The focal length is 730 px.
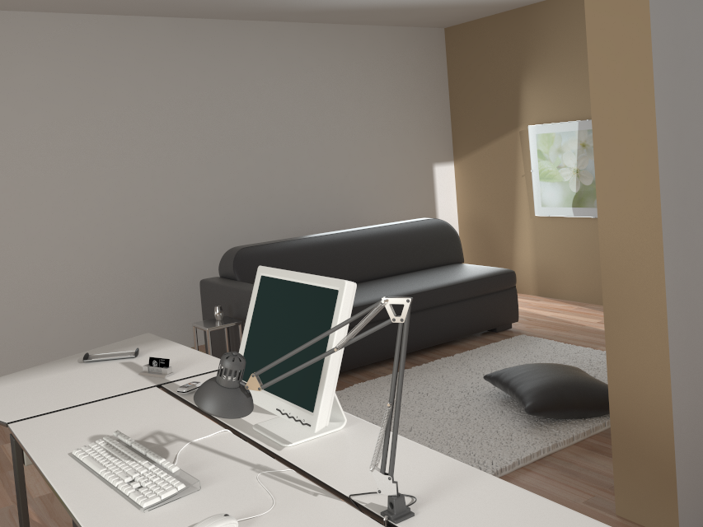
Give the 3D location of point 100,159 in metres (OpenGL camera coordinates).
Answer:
(-1.87, 0.77, -5.29)

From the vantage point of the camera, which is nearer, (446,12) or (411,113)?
(446,12)

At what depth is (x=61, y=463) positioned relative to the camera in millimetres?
1938

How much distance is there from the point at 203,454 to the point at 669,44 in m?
2.02

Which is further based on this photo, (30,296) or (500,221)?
(500,221)

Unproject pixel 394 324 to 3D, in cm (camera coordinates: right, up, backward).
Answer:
(29, -41, -496)

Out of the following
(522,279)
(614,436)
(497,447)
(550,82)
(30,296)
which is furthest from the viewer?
(522,279)

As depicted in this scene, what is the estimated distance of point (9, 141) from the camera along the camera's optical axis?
4910 mm

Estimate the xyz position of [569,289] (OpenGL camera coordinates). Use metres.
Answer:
(1.91, -0.22, -6.48)

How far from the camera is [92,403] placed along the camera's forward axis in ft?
7.88

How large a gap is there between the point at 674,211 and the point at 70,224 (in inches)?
163

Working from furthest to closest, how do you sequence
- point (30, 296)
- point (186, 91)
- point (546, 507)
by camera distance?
point (186, 91) → point (30, 296) → point (546, 507)

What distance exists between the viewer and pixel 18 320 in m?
5.06

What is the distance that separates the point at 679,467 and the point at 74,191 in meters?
4.24

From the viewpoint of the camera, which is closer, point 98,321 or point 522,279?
point 98,321

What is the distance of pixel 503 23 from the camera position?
6552mm

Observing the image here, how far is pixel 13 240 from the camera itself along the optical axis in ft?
16.4

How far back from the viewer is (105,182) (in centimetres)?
533

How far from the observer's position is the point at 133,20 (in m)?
5.33

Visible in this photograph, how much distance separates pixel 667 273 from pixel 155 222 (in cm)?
401

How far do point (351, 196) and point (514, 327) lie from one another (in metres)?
1.91

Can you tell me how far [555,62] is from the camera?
20.3ft

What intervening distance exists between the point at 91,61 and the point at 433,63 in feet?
11.1
